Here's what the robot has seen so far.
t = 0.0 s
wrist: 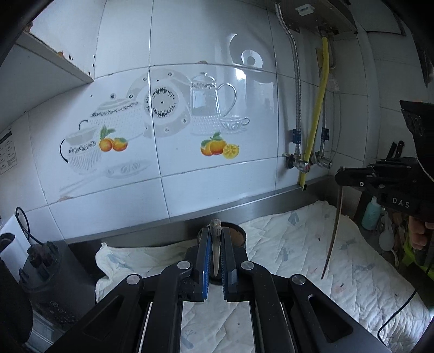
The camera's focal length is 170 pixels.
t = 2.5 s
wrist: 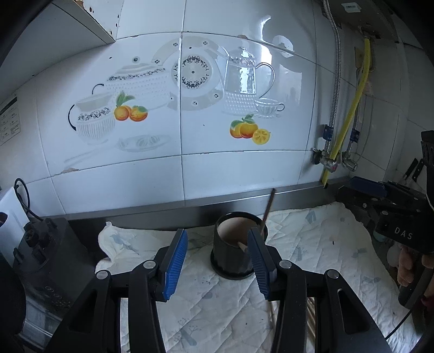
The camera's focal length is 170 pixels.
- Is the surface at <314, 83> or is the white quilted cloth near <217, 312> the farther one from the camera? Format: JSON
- {"estimate": "surface at <314, 83>"}
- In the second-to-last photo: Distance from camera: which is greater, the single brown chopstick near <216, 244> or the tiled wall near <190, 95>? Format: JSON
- {"estimate": "tiled wall"}
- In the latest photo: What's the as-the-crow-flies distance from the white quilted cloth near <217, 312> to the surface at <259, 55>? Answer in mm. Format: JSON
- {"estimate_mm": 511}
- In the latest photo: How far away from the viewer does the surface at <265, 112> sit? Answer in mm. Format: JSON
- {"estimate_mm": 321}
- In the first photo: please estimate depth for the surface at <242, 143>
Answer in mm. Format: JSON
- {"estimate_mm": 406}
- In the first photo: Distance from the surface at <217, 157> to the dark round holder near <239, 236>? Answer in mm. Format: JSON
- {"estimate_mm": 190}
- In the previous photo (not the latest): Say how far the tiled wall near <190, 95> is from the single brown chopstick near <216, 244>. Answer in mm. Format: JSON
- {"estimate_mm": 313}
